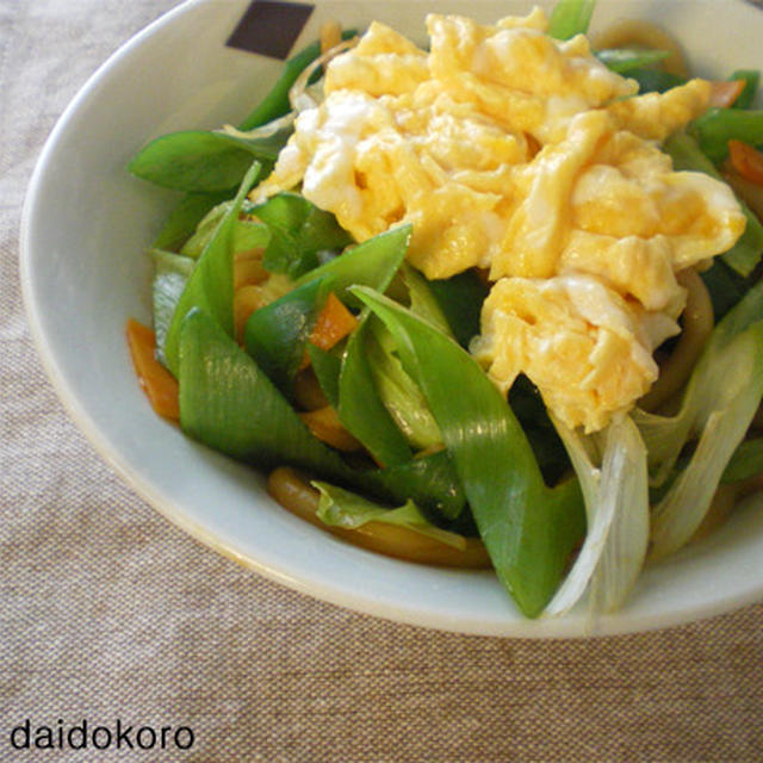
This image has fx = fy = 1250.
I'm curious how wide the white onion stalk at <607, 515> is.
1) 1.2 centimeters 2) 12.5 centimeters 3) 2.7 centimeters 4) 5.8 centimeters
1)
For my lab report, what is the width of the green vegetable strip at <491, 460>?
1.5 centimeters
i need the depth for the green vegetable strip at <491, 460>
1) 7.6 centimeters 2) 13.9 centimeters 3) 4.2 centimeters 4) 25.1 centimeters
4)
Where along the depth axis is the scrambled egg, counting from the camera?
1) 27.0 centimeters 2) 14.0 centimeters 3) 100.0 centimeters 4) 51.9 centimeters
1)
I want to know how far the shredded carrot at <153, 371> is from the camera.
1) 58.1 centimeters 2) 27.7 centimeters
2)
